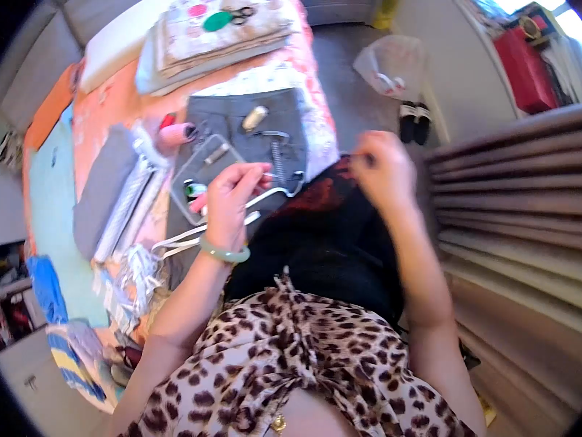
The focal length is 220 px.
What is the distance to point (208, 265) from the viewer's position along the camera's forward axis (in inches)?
11.13

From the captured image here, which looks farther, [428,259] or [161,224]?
[161,224]

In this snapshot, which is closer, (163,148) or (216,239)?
(216,239)

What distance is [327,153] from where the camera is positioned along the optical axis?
51.3 cm

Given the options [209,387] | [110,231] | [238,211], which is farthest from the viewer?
[110,231]

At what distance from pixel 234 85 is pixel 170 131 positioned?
0.184m

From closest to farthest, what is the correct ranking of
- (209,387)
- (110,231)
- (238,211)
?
(209,387), (238,211), (110,231)

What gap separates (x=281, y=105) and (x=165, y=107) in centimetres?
33.8

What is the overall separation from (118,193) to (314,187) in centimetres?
46.5

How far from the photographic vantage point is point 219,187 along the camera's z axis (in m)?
0.281

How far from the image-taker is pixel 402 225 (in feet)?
0.980

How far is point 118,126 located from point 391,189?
605 mm

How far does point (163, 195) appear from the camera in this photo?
49.9 centimetres

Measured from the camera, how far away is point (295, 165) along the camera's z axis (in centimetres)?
47.1

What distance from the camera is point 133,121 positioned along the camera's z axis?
1.661 ft

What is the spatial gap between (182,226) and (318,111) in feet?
1.384

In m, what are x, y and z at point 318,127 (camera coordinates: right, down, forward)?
(0.061, -0.211, 0.486)

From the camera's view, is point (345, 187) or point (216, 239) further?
point (345, 187)

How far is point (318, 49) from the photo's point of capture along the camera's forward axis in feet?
3.253

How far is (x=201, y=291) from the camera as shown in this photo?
0.928ft

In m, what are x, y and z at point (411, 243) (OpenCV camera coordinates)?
(0.178, 0.038, 0.296)

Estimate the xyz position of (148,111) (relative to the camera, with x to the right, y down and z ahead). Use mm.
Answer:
(-421, -307, 499)

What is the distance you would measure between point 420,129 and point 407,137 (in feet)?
0.306
